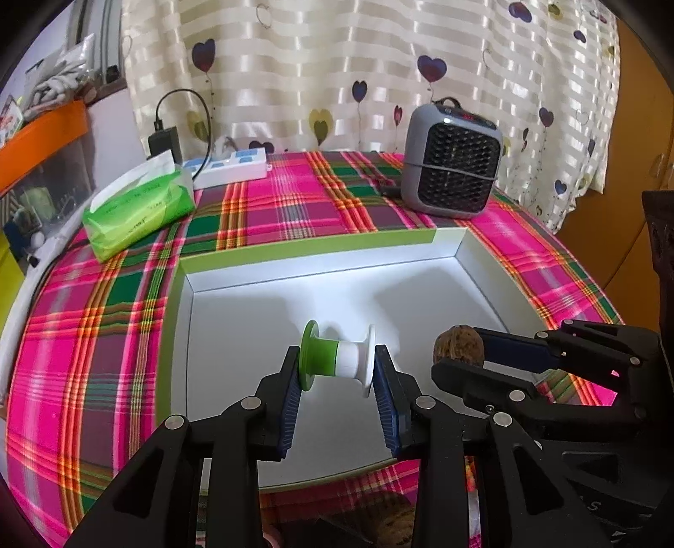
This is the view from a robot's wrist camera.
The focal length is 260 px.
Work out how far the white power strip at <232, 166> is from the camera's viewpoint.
308 mm.
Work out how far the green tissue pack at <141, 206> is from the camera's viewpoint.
215 mm.
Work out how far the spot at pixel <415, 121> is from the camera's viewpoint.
225 mm.
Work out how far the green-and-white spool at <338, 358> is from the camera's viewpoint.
106 mm.
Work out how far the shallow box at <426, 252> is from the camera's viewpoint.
219 mm.
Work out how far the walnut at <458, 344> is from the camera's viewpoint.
118 mm.
